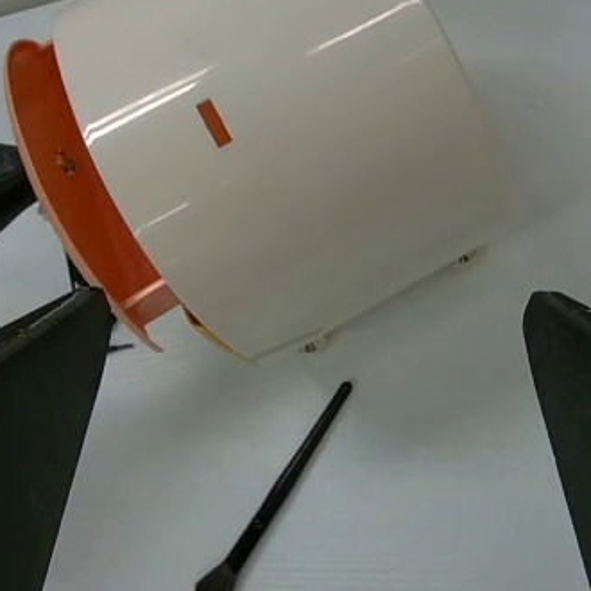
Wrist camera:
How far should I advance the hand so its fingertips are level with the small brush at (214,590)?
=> approximately 2.7 cm
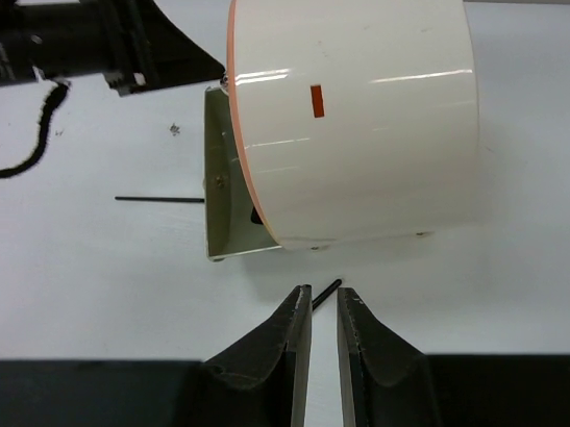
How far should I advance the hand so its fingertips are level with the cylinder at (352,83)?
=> approximately 17.7 cm
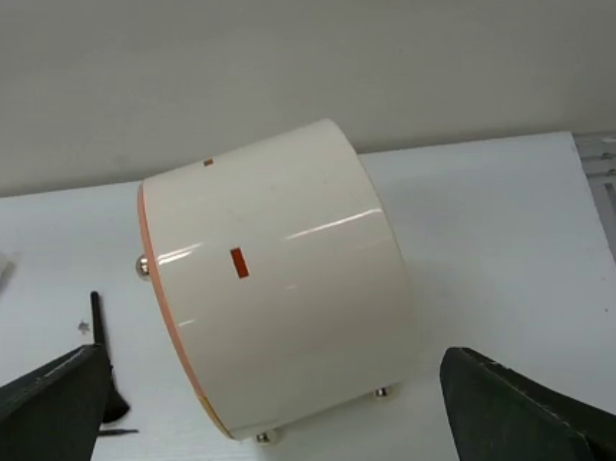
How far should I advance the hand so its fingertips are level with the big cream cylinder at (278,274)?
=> approximately 17.4 cm
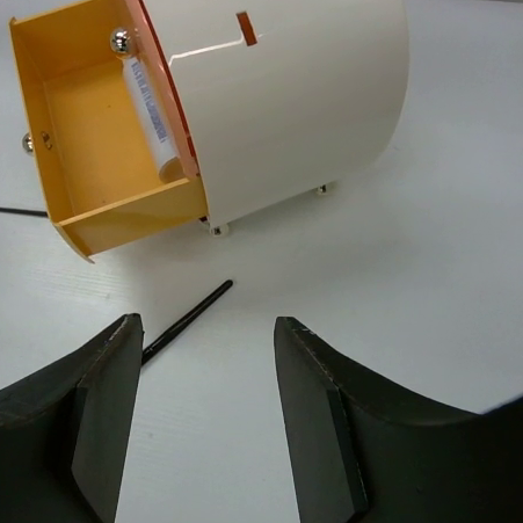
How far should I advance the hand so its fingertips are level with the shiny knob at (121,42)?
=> approximately 25.3 cm
